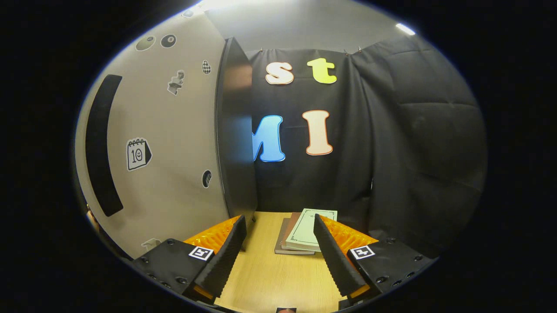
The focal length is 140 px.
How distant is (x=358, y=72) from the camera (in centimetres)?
70.8

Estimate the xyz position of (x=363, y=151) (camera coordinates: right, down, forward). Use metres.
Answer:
(0.516, -0.058, 0.746)

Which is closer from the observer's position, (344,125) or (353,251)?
(353,251)

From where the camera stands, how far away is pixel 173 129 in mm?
179

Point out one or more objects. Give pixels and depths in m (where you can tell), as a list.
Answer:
- long dark handle [101,143]
- calendar sticker [138,154]
- cabinet door [174,139]: 0.183 m

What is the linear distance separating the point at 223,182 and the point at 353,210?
2.848 ft

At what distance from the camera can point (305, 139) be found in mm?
834

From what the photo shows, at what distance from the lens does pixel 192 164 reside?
238 mm

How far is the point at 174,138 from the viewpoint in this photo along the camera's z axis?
183 mm

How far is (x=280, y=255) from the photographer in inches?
15.45

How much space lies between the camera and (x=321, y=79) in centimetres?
79.9

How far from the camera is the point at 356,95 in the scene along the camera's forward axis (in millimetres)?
752

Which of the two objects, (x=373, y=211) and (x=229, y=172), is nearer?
(x=229, y=172)

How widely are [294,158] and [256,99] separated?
498 millimetres

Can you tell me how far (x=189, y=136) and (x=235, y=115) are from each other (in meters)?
0.232

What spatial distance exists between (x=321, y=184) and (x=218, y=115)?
75.5cm

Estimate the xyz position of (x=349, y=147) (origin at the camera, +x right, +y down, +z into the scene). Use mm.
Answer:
(444, -92, 803)

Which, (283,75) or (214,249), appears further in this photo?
(283,75)
